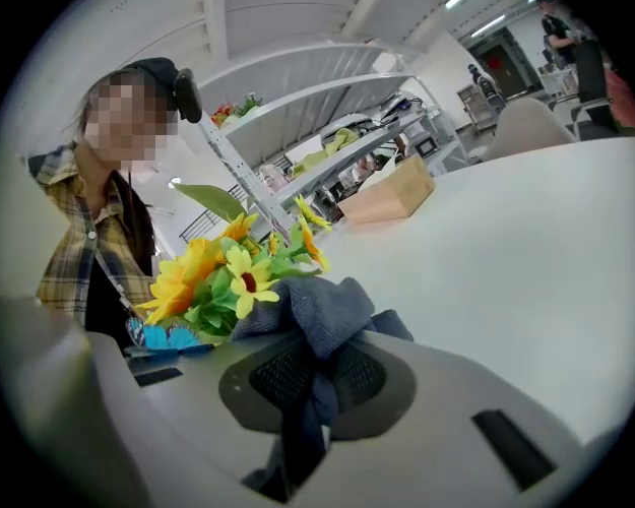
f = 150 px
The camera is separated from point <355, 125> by 817 mm.
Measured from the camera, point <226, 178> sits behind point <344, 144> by 4992 mm.
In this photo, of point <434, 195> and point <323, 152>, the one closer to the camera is point <434, 195>.
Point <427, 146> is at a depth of 1153 mm.
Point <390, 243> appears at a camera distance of 235 mm.
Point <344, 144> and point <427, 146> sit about 1155 mm from each other.
